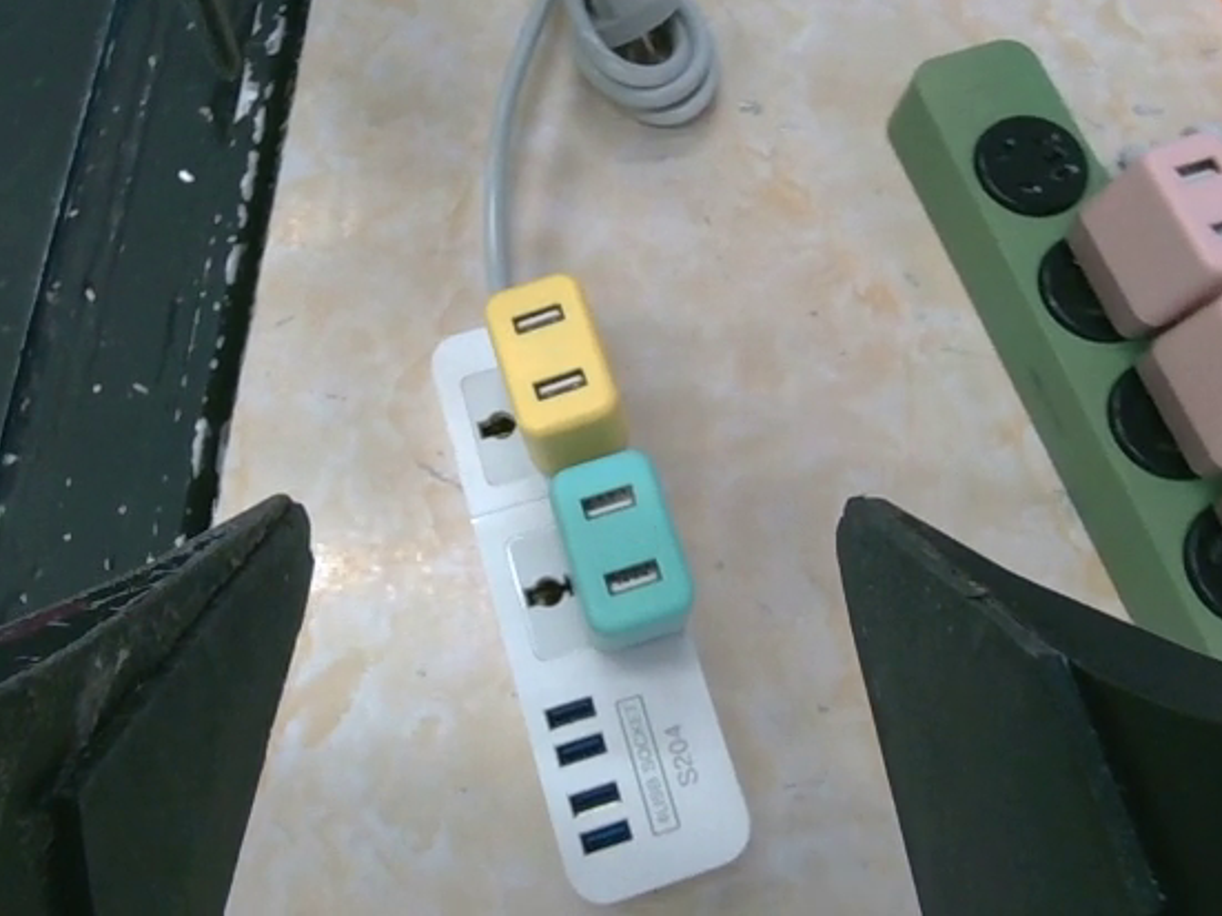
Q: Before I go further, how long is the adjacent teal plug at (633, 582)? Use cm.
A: 4.3 centimetres
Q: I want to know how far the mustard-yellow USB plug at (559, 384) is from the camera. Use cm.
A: 23.1 centimetres
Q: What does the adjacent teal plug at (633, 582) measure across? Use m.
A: 0.024 metres
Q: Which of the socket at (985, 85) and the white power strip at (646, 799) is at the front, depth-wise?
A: The white power strip
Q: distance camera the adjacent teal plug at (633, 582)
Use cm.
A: 21.6 centimetres
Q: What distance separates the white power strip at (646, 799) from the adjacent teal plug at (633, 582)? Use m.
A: 0.065 metres
